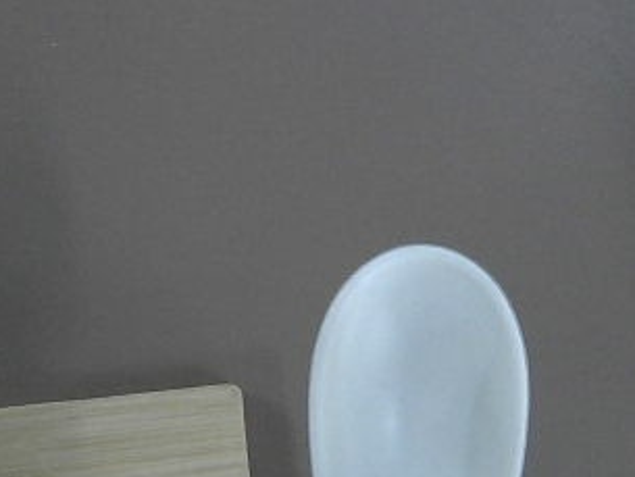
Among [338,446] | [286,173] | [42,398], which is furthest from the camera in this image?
[286,173]

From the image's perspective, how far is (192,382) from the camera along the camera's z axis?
29.0cm

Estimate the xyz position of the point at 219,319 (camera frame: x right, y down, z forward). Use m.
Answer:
(-0.030, 0.025, 0.295)

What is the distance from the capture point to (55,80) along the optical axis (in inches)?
12.06

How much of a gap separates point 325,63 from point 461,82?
0.147 ft

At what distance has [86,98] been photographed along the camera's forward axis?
0.306 meters

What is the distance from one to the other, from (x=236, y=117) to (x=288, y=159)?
0.069 feet

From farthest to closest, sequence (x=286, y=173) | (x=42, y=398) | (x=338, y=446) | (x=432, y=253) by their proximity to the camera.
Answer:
1. (x=286, y=173)
2. (x=42, y=398)
3. (x=432, y=253)
4. (x=338, y=446)

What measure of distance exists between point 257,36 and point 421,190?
7.3 centimetres

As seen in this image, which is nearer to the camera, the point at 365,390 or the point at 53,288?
the point at 365,390

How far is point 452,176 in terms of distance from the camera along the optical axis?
1.022 ft

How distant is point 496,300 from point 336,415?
45 millimetres

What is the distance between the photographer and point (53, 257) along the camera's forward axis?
0.966ft

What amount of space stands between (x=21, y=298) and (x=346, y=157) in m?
0.108

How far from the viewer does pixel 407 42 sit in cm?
32.0

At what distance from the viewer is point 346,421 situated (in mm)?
167

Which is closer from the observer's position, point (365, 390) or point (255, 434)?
point (365, 390)

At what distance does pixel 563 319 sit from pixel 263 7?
0.139 m

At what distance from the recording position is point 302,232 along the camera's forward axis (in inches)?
11.92

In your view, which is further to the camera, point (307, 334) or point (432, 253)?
point (307, 334)

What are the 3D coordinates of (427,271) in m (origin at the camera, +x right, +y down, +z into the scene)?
(0.021, 0.006, 0.186)

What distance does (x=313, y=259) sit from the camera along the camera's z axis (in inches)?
11.86

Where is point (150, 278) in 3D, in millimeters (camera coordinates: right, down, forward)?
(-50, 12, 296)
